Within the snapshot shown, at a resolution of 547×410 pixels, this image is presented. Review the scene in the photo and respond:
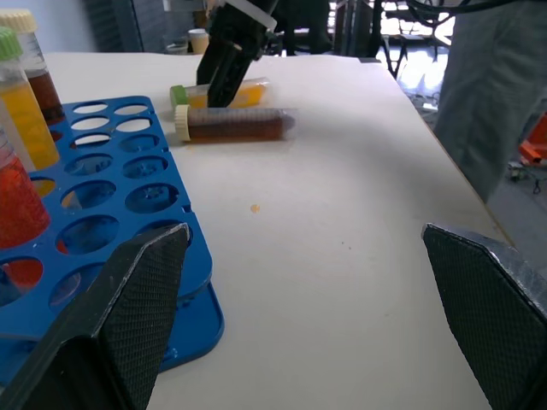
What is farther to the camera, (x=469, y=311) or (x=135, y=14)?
(x=135, y=14)

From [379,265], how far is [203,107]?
0.268 m

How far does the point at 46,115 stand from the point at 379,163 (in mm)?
277

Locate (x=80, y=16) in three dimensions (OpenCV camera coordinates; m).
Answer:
(-0.598, -0.580, 1.037)

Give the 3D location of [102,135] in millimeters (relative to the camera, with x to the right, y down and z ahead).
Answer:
(-128, -51, 251)

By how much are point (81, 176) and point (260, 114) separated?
0.603 ft

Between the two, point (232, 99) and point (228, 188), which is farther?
point (232, 99)

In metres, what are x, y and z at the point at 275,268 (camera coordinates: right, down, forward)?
(0.001, 0.039, 0.201)

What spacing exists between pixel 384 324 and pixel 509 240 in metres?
0.125

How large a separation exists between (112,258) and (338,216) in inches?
7.41

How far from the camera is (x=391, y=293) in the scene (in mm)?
186

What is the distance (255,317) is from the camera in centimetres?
17.4

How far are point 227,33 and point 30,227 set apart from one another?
26.6 centimetres

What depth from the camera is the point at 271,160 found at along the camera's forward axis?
30.8 cm

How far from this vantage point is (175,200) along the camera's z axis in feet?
0.644

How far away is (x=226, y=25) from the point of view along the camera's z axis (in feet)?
1.092

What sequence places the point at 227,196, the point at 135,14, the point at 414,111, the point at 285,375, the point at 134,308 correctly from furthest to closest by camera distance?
the point at 135,14 > the point at 414,111 > the point at 227,196 > the point at 285,375 > the point at 134,308

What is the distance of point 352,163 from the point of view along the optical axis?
305mm

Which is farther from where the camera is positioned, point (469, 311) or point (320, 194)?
point (320, 194)

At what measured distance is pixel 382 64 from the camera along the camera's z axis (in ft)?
2.063

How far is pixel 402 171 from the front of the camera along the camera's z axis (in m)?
0.295

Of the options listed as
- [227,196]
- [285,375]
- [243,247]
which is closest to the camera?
[285,375]

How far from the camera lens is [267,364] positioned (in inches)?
6.03
